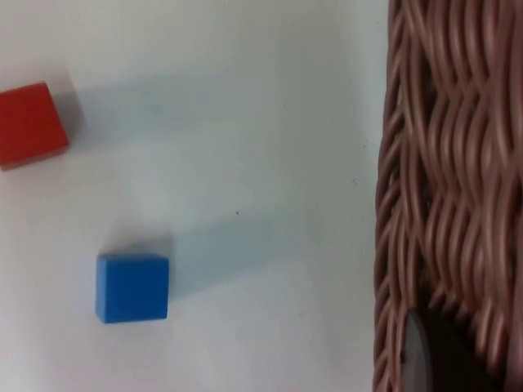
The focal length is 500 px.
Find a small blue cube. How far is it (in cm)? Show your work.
Location: (131, 281)
Endpoints: (96, 288), (167, 288)
Size in the image = 167 - 96 = 71 px
Real size ≈ 3.3 cm
Depth = focal length · real size / size in the image = 500 · 3.3 / 71 = 23.2 cm
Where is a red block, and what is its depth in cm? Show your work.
Location: (33, 136)
Endpoints: (14, 90), (36, 160)
Size in the image = √((36 - 14)² + (160 - 90)²) = 73 px
Real size ≈ 3.1 cm
Depth = focal length · real size / size in the image = 500 · 3.1 / 73 = 21.2 cm
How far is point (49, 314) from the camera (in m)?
0.240
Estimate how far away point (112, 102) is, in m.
0.258
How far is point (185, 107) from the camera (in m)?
0.275
